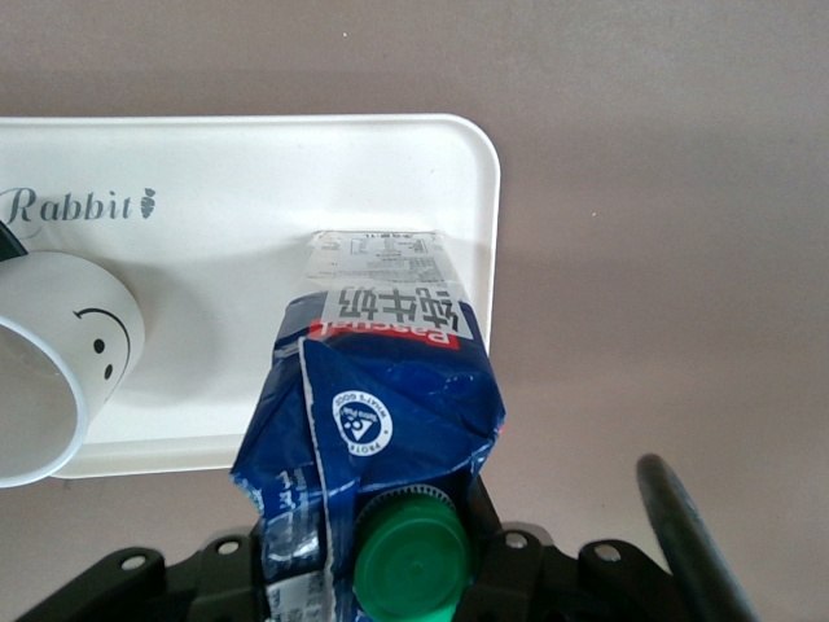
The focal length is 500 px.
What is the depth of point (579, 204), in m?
0.307
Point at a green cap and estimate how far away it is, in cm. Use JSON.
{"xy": [412, 569], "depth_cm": 11.8}
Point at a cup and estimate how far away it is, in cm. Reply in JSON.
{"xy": [70, 318], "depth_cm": 23.4}
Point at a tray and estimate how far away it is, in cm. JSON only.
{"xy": [202, 210], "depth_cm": 28.0}
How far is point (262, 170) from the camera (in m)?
0.275
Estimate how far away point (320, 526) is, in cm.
11.7
